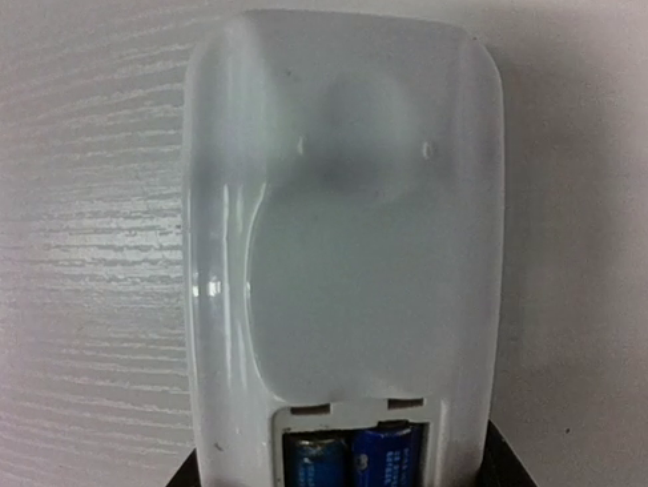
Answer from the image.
Relative to the camera, point (346,290) sits at a depth of 66 millimetres.
From the lens, point (157,276) is about 96 millimetres away.
A string stretched from point (152,429) to point (314,438) would measure 55 millimetres.
Of point (152,429) and point (253,309), the shallower in depth is point (253,309).
Point (353,316) has a depth from the camera of 67 millimetres.
The vector from point (253,309) to point (157,276) has a length of 40 millimetres.
The Euclidean distance from point (346,290) to point (87,71) measures 78 millimetres.
